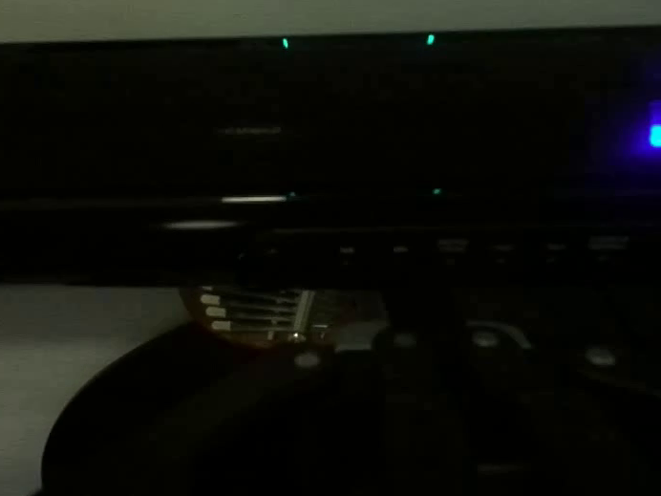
the surface at (615, 32) distance from lens - 0.209 metres
the thumb piano at (259, 318) observed depth - 0.248 metres
the surface at (146, 19) depth from viewpoint - 0.233 metres
distance camera to the surface at (298, 97) - 0.191 metres
real distance the surface at (230, 137) to the thumb piano at (259, 318) - 0.084 metres
the surface at (192, 80) depth - 0.194 metres
Euclidean the surface at (192, 80)–the surface at (146, 19) - 0.055 metres
